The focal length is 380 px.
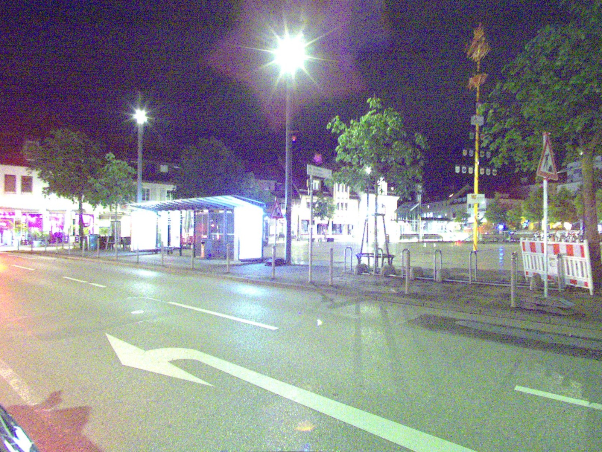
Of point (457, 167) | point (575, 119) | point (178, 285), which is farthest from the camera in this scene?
point (457, 167)

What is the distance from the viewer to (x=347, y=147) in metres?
12.1

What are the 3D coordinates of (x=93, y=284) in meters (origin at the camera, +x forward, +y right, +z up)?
(9.68, -5.40, -1.49)

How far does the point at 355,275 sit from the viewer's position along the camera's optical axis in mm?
11121

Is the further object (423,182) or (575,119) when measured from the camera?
(423,182)

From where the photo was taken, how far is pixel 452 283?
9.31 m

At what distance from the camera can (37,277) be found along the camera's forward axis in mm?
11489

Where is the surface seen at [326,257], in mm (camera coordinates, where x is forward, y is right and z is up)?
(18696, 1260, -1493)

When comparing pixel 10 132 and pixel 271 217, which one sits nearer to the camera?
pixel 271 217

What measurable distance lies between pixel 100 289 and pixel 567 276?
35.1 ft

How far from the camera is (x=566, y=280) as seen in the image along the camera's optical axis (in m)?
8.15

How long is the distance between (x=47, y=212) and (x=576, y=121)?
39203mm

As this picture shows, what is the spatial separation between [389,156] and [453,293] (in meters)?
5.73

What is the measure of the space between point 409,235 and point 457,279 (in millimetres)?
37912

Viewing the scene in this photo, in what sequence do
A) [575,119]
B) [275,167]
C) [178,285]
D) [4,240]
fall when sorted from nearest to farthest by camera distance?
[575,119]
[178,285]
[4,240]
[275,167]

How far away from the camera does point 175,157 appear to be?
145ft

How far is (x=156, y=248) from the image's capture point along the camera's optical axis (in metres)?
19.5

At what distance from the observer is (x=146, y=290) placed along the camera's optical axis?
29.4 ft

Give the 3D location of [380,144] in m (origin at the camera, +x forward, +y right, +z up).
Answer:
(11.53, 2.42, 2.42)

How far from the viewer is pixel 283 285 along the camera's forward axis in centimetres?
951

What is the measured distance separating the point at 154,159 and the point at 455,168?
3161 cm

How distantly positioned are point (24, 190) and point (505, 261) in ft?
124

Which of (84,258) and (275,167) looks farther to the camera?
(275,167)
